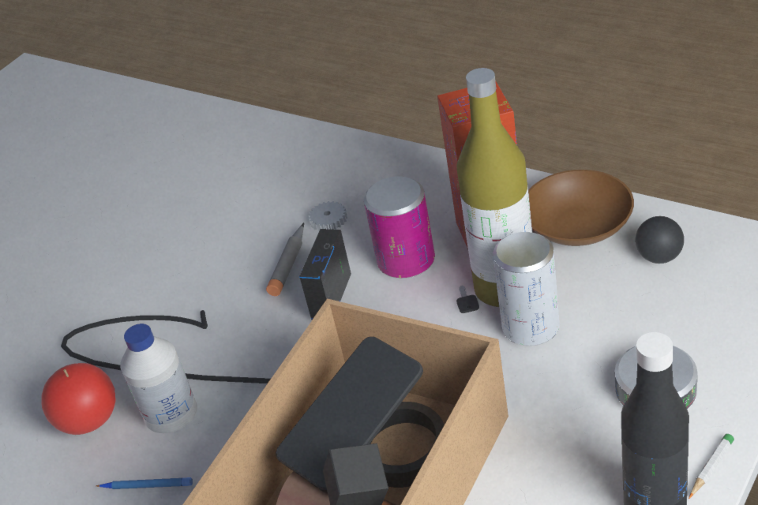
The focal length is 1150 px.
How far away does the box at pixel (325, 270) sit from the point where this was shot? Measure in meters.
=> Roughly 1.36 m.
i need the depth for the pencil at pixel (712, 462)
Measure in meters.
=> The camera is 1.14 m from the pencil at pixel (712, 462).
Camera distance of the gear at pixel (328, 216)? Measure in meters.
=> Approximately 1.53 m.
How much extra distance from the camera does the spot at (556, 86) have compared with the can at pixel (527, 288)? Measure in meters.
=> Looks like 1.88 m.
Please tell me whether the spot at (630, 76) or the spot at (126, 115) is farther from the camera.
=> The spot at (630, 76), I'd say.
For the spot at (623, 177) and the spot at (507, 109), which is farther from the camera?
=> The spot at (623, 177) is further.
